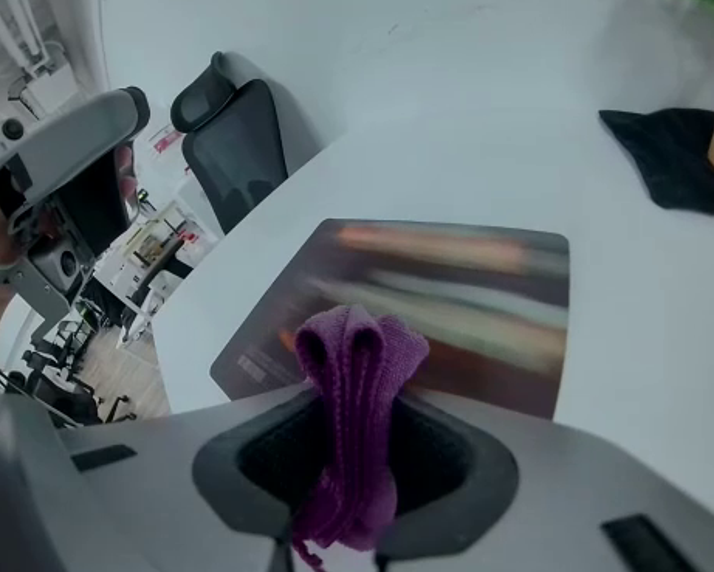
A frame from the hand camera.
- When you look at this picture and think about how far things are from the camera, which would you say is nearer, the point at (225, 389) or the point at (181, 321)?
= point at (225, 389)
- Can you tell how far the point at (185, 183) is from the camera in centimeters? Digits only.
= 109.1
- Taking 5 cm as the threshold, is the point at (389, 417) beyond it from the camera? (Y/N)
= Y
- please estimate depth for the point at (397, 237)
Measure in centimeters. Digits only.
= 20.0
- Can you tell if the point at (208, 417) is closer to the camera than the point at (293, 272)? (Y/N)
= Y
